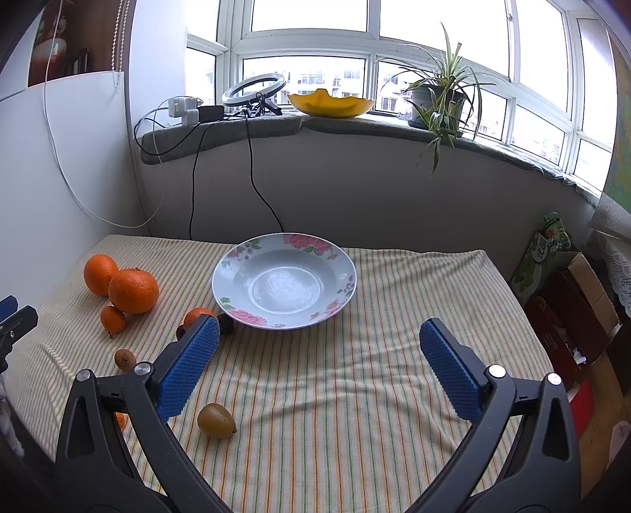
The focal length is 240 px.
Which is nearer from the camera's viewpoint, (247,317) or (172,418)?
(172,418)

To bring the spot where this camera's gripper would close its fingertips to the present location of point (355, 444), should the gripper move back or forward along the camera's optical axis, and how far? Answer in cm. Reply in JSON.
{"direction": "forward", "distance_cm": 2.2}

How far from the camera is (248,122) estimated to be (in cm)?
43.7

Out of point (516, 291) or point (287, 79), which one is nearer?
point (516, 291)

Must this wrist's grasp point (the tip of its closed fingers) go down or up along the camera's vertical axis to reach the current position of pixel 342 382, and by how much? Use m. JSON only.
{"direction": "down", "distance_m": 0.089}

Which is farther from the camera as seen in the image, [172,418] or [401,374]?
[401,374]

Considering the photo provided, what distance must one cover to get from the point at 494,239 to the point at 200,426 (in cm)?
75.4

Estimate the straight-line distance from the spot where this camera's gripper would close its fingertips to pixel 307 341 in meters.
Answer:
0.135

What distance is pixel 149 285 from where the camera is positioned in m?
0.244

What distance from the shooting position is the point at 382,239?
1.901ft

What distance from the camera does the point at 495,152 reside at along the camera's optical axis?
0.427m

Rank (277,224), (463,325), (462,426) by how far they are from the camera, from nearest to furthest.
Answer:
(462,426) < (463,325) < (277,224)

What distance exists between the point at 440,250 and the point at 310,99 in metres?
0.488

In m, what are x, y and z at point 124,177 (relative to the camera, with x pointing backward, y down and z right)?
(-0.454, -0.184, -0.497)

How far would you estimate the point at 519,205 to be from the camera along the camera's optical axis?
1.616ft

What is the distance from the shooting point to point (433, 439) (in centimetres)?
14.6

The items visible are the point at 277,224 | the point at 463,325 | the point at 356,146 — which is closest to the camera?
the point at 463,325

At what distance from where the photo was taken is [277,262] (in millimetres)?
342

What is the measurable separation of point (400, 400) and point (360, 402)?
0.123 feet

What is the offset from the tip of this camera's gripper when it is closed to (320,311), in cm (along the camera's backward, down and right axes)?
(-12.5, 3.0, 0.1)

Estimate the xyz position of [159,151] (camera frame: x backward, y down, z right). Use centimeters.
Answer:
(-45.5, -23.5, -38.0)

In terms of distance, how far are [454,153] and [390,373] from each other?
18.48 inches

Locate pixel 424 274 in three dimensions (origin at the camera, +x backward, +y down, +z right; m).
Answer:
(-0.335, 0.037, 0.158)

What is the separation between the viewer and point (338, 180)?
50.2 cm

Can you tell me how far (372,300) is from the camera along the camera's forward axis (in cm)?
30.0

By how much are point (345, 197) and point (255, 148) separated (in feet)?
0.722

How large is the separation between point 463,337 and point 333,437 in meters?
0.192
